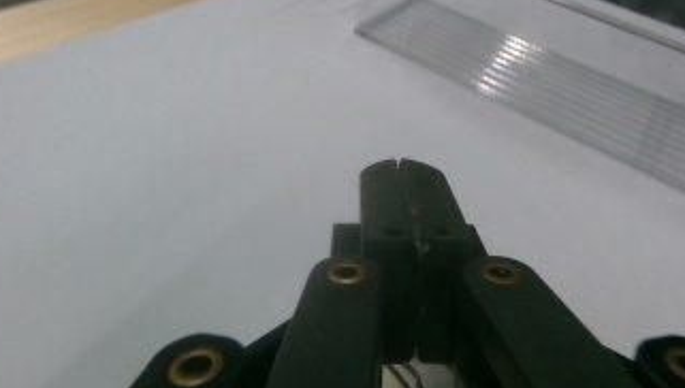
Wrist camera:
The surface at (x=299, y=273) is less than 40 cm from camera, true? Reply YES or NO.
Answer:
YES
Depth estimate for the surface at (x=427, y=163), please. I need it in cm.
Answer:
24.4 cm
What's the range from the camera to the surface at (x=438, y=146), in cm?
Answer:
25.4 cm
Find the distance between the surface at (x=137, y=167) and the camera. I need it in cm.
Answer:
21.6 cm
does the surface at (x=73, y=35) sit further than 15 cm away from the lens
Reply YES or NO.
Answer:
YES
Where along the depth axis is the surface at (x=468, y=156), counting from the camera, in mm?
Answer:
250 mm
